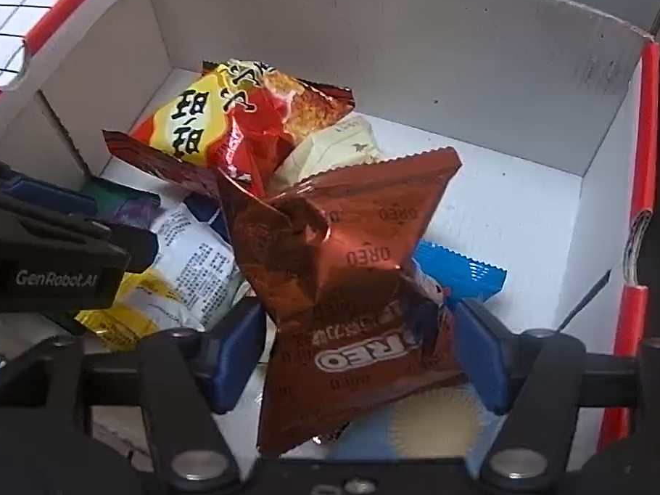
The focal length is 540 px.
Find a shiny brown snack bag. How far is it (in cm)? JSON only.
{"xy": [322, 250], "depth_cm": 12.7}
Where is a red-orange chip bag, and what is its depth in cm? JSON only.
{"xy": [241, 116], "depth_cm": 23.9}
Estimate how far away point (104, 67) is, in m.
0.276
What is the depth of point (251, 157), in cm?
23.4
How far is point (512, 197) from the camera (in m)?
0.290
